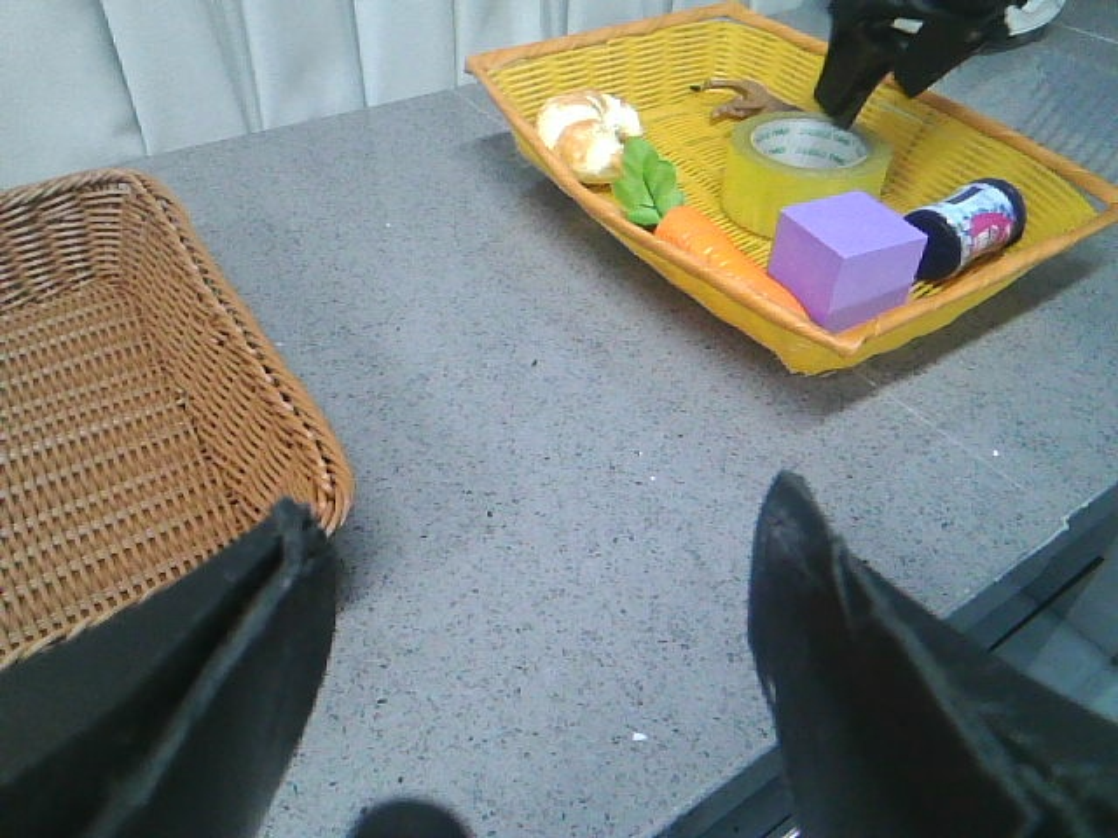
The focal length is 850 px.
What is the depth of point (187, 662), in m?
0.076
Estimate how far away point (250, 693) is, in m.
0.084
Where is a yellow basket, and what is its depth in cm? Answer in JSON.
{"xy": [647, 61], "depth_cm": 72.3}
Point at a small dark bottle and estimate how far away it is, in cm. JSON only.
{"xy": [975, 222], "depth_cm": 53.3}
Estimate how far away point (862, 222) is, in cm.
49.1
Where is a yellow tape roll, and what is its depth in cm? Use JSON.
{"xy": [771, 178], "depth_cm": 56.8}
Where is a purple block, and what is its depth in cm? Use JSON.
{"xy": [848, 254], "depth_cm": 46.5}
